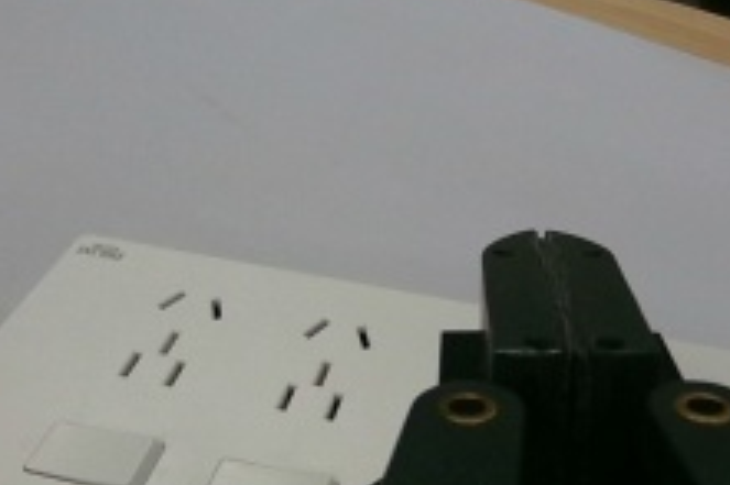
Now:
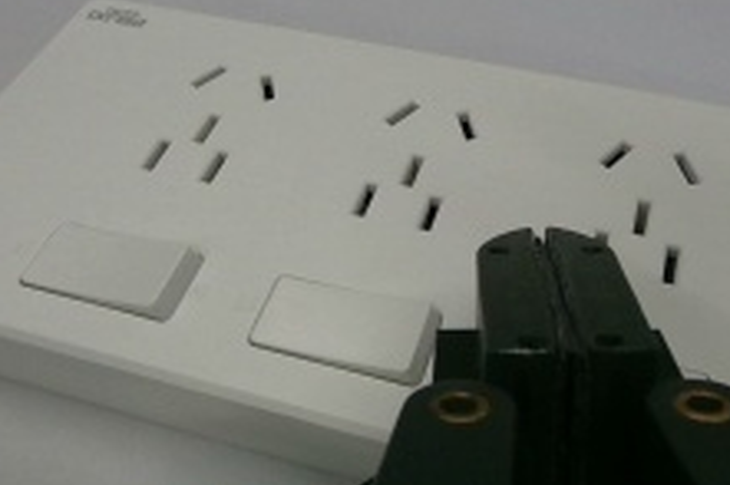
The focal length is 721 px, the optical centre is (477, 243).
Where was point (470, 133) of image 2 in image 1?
[366, 343]
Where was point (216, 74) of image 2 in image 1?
[177, 298]
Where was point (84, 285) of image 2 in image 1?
[74, 470]
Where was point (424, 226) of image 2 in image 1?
[329, 417]
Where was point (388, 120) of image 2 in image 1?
[306, 334]
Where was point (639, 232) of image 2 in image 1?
hidden
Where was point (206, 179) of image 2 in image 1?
[168, 383]
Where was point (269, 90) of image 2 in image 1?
[217, 311]
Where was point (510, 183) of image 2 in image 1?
[393, 381]
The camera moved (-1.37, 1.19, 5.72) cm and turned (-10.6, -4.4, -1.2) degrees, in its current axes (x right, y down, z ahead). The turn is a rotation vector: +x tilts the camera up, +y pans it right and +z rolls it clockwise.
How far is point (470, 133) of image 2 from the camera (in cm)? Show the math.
In image 1: (366, 343)
Lens distortion: small
With the camera's turn undone = (366, 343) rotated by (10.6, 4.4, 1.2) degrees = (422, 207)
Parallax in y = 207 - 133 = 74 px
Pixels from centre = 207 - 243 = -36 px
Depth = (focal length × move down - pixels from centre × move ahead) / parallax = (721 × 1.19 - (-36) × 5.72) / 74 = (857.99 - (-205.92)) / 74 = 1063.91 / 74 = 14.4 cm
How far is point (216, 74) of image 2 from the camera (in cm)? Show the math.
In image 1: (177, 298)
Lens distortion: small
With the camera's turn undone = (177, 298) rotated by (10.6, 4.4, 1.2) degrees = (240, 159)
Parallax in y = 159 - 74 = 85 px
Pixels from centre = 159 - 243 = -84 px
Depth = (focal length × move down - pixels from centre × move ahead) / parallax = (721 × 1.19 - (-84) × 5.72) / 85 = (857.99 - (-480.48)) / 85 = 1338.47 / 85 = 15.7 cm
